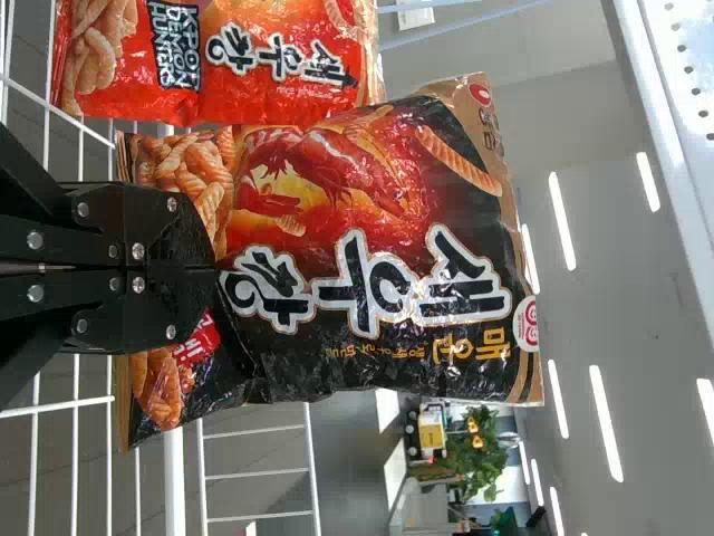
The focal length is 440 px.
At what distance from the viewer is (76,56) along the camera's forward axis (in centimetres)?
25.4

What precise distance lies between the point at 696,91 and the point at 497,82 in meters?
1.204

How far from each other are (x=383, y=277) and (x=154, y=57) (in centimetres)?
20.8

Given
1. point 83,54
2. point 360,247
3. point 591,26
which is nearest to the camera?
point 360,247

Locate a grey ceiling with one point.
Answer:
(575,312)

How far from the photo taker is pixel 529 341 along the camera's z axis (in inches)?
7.08

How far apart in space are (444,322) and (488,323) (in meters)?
0.018

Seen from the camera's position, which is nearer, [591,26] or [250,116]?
[250,116]

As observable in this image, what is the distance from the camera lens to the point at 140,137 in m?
0.237

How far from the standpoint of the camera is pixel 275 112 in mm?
293

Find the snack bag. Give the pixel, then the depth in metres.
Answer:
(357, 239), 0.184 metres

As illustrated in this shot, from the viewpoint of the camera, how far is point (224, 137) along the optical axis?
0.228m

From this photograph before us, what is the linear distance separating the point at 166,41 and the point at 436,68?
4.262 feet

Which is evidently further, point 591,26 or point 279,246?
point 591,26

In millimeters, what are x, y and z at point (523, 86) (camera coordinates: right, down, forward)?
(505, -560, 1366)

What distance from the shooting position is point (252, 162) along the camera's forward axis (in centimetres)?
20.8

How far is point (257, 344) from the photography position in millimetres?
189

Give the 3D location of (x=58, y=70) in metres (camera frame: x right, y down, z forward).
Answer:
(-0.177, -0.114, 0.254)

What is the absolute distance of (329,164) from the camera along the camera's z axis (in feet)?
0.634
